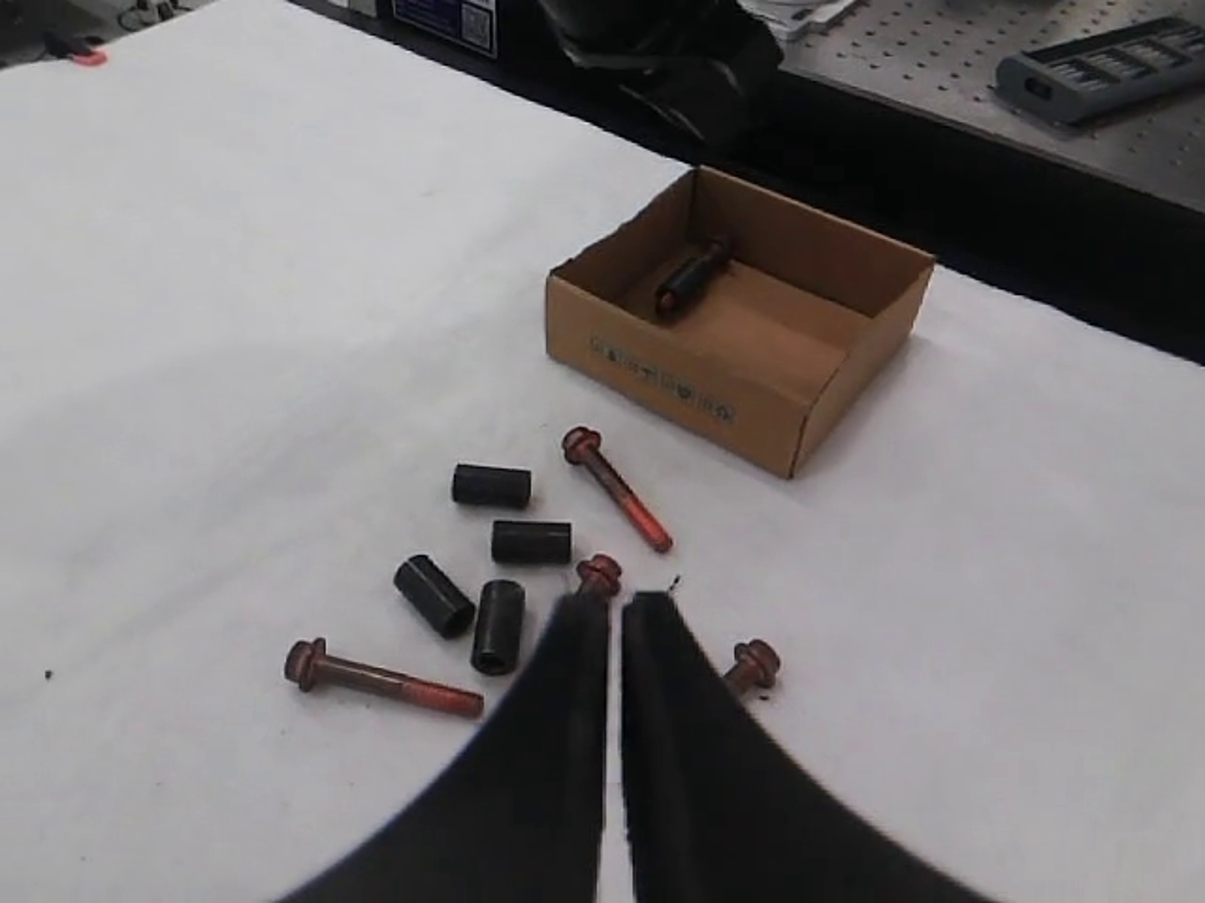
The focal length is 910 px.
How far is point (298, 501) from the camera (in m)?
0.409
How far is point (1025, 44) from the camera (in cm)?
68.2
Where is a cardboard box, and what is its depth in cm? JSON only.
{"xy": [804, 365], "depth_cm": 49.1}
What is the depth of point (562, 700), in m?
0.088
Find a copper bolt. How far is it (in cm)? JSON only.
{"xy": [307, 666], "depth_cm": 34.0}
